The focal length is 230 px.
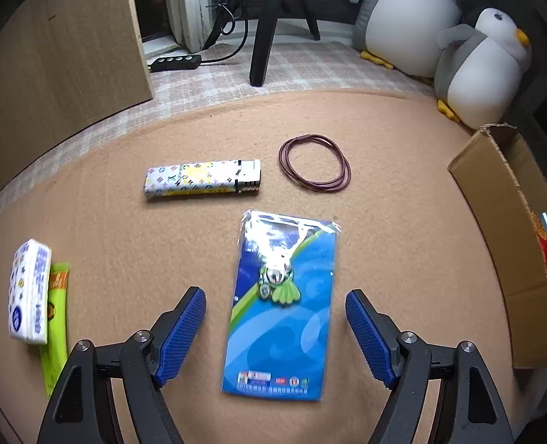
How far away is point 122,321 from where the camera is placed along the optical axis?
0.113 m

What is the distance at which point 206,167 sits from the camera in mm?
147

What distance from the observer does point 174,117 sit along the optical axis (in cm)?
17.9

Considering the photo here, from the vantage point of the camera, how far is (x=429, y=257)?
0.466 ft

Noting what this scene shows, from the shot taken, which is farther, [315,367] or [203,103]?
[203,103]

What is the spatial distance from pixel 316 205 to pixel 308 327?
3.14 inches

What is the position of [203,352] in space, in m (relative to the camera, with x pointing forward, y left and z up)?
(0.111, 0.041, -0.075)

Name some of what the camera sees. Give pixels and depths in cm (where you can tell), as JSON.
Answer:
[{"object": "patterned lighter", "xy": [203, 178], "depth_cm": 14.3}, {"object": "blue packet", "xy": [275, 353], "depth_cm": 10.8}, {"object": "power strip", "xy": [173, 63], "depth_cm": 21.6}, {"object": "tissue pack", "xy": [30, 291]}, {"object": "wooden panel", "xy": [54, 52]}, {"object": "green sachet", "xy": [56, 331]}]

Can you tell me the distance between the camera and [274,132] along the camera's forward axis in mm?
176

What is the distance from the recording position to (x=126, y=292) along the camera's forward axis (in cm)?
12.0

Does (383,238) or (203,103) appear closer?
(383,238)

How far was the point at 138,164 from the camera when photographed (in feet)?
0.518

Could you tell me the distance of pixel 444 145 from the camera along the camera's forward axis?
0.641ft

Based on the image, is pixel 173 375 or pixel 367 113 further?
pixel 367 113

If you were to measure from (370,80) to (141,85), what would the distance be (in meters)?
0.274

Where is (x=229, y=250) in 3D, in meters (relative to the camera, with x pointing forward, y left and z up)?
(0.136, 0.027, -0.017)

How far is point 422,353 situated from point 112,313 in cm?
17.0

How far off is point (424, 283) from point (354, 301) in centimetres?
7.6
